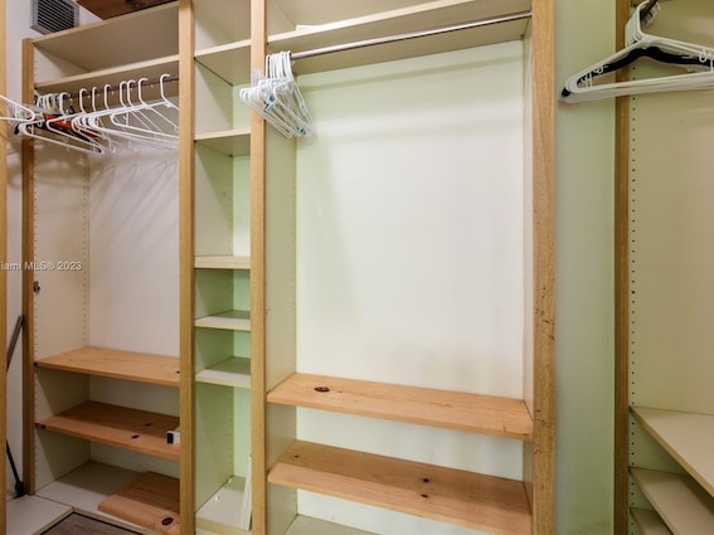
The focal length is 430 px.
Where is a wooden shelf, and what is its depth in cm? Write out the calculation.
Position in the image: (408, 404)
Edges: (270, 392), (532, 422)
Apparent span = sqrt((532 - 270)^2 + (422 - 392)^2) = 264 px
Actual span ≈ 78.0 cm
Depth = focal length * actual span / apparent span = 430 * 78.0 / 264 = 127.0 cm
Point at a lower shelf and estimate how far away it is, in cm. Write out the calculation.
Position in the image: (116, 427)
Edges: (35, 422), (178, 446)
Apparent span = sqrt((178 - 35)^2 + (446 - 422)^2) = 145 px
Actual span ≈ 56.5 cm
Depth = focal length * actual span / apparent span = 430 * 56.5 / 145 = 167.6 cm
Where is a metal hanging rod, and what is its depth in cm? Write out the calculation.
Position in the image: (411, 35)
Edges: (290, 56), (529, 13)
Apparent span = sqrt((529 - 290)^2 + (56 - 13)^2) = 243 px
Actual span ≈ 72.9 cm
Depth = focal length * actual span / apparent span = 430 * 72.9 / 243 = 129.0 cm
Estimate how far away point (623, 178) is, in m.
1.255
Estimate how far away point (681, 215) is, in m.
1.234
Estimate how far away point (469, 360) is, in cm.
137.6
